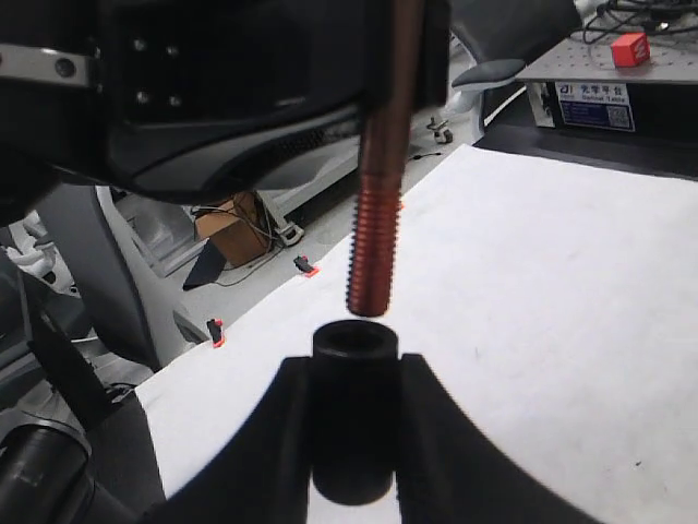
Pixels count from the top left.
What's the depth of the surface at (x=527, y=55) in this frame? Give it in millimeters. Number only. 1514
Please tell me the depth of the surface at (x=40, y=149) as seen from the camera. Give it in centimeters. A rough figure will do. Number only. 14
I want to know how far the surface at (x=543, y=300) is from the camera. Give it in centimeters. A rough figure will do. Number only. 50
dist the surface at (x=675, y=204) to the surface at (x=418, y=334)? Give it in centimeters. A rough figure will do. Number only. 28
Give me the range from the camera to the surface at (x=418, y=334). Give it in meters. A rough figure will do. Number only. 0.54
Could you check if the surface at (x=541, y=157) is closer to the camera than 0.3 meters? No
